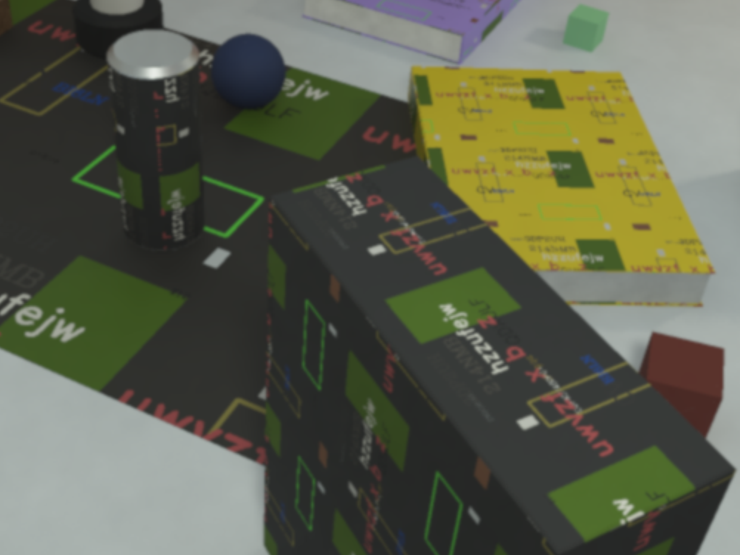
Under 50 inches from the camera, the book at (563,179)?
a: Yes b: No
a: Yes
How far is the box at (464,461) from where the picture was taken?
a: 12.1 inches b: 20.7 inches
a: 12.1 inches
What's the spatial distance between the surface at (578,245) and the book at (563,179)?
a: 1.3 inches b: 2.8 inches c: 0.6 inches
b: 2.8 inches
